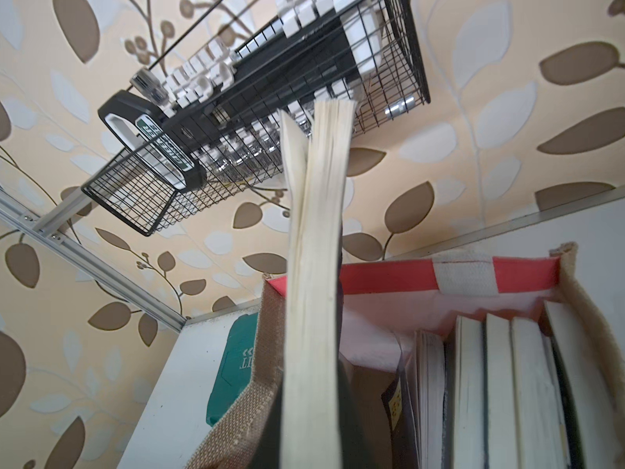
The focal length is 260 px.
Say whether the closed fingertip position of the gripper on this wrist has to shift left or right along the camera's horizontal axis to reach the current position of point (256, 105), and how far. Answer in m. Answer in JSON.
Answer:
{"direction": "left", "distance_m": 0.049}

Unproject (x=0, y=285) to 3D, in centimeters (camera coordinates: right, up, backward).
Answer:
(-66.0, -10.0, -54.2)

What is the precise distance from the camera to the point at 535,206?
1.454 feet

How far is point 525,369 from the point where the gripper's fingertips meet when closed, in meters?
0.15

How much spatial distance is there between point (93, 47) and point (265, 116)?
31.9 centimetres

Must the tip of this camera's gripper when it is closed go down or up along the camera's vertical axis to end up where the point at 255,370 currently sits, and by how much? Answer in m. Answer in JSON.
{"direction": "down", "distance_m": 0.057}

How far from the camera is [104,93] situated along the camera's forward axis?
397 millimetres

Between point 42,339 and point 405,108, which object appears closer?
point 405,108

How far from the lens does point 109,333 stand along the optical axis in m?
0.69

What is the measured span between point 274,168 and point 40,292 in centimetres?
68.9

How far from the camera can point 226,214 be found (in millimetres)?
539

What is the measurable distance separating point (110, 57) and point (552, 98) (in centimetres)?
60.2

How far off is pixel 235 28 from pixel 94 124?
302mm

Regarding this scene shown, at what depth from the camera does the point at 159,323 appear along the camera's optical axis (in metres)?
0.80

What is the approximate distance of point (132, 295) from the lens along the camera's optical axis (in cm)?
73.6

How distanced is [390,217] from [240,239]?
12.57 inches

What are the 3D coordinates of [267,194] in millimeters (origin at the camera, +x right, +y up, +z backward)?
(-85, 71, -495)

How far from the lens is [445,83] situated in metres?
0.34

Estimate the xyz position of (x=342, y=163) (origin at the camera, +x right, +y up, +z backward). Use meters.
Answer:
(0.009, 0.020, -0.079)

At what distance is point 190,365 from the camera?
674mm

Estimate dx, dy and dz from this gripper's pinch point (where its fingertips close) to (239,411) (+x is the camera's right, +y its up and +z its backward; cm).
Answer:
(-5.6, -8.2, -11.3)

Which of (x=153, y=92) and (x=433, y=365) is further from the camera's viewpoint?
(x=153, y=92)

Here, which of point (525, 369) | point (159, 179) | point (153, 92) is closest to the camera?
point (525, 369)

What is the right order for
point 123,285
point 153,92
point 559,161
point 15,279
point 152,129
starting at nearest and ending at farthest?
point 153,92
point 152,129
point 559,161
point 15,279
point 123,285

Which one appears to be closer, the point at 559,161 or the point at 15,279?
the point at 559,161

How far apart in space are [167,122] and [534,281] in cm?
34.9

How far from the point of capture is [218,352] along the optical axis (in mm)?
649
